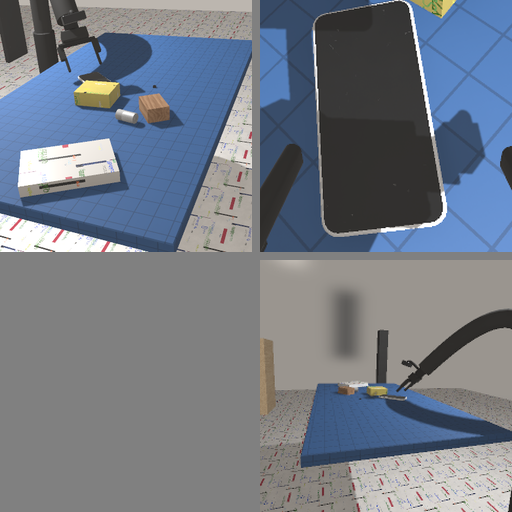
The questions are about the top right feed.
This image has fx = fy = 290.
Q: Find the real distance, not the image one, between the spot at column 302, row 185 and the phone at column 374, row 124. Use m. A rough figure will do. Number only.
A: 0.06
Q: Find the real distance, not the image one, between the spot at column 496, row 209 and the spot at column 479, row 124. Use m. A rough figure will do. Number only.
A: 0.05
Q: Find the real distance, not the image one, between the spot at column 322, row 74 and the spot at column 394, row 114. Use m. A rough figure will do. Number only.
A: 0.05
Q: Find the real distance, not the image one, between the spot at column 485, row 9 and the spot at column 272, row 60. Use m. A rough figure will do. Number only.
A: 0.15
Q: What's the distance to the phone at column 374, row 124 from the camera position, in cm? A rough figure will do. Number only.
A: 17
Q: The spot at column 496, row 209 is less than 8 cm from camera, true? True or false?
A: False
